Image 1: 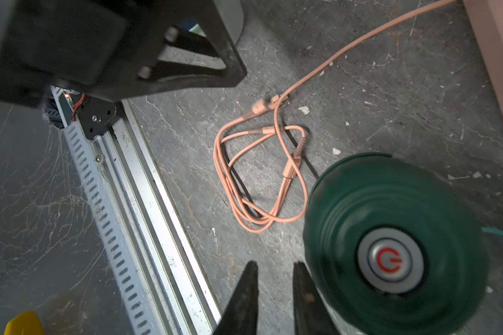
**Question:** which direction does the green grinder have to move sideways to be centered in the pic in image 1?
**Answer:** left

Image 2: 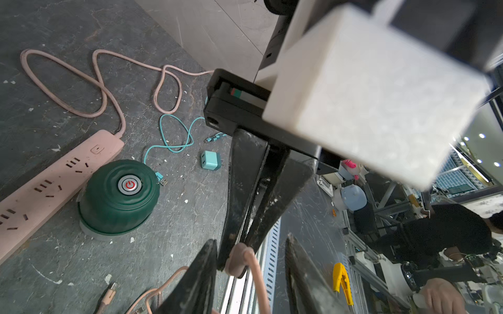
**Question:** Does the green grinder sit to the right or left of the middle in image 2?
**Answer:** left

